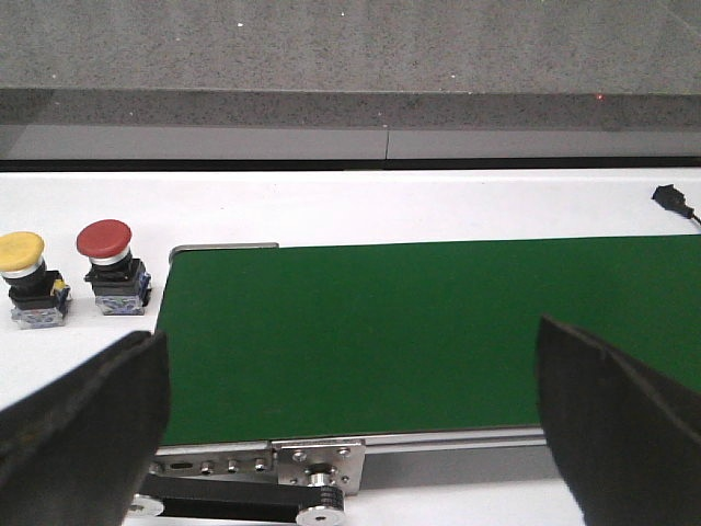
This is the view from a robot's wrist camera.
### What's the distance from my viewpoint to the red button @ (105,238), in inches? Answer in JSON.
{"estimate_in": 15.8}

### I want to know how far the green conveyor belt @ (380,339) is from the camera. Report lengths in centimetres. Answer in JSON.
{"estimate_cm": 34.6}

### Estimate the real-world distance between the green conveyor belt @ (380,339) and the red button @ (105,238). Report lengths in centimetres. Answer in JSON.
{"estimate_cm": 21.9}

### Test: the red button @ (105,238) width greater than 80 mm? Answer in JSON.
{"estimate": false}

